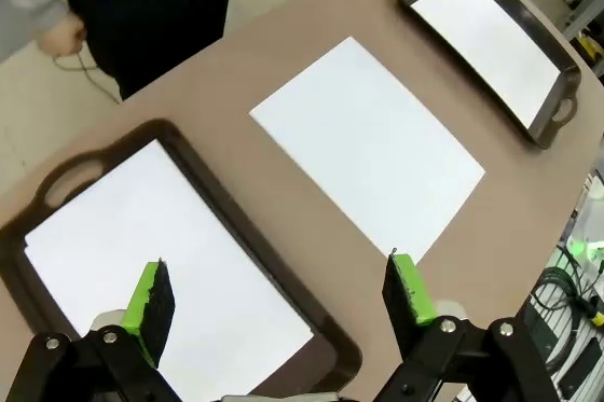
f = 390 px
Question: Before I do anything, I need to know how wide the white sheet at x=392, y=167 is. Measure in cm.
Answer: 30.0

